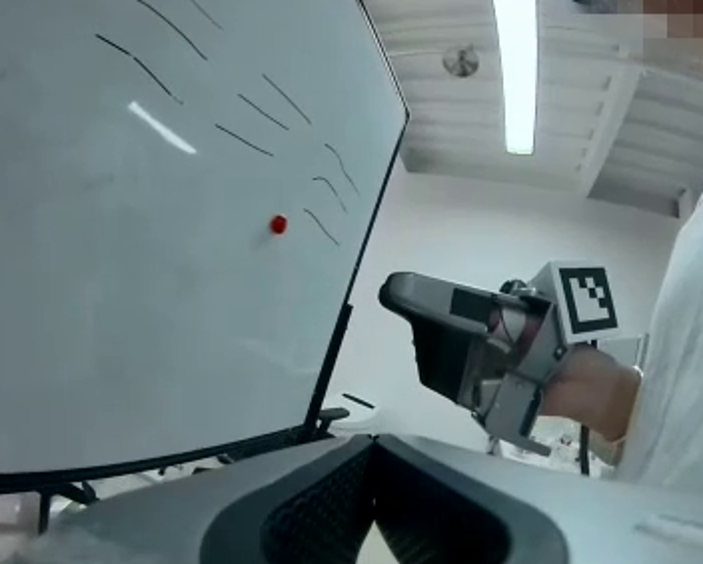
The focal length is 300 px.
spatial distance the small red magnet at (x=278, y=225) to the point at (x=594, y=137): 95.0 inches.
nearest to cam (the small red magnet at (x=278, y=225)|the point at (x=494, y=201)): The small red magnet at (x=278, y=225).
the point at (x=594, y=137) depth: 66.1 inches.
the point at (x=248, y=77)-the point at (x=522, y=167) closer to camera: The point at (x=248, y=77).
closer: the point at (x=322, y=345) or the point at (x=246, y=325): The point at (x=246, y=325).
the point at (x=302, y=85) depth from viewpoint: 17.1 inches.
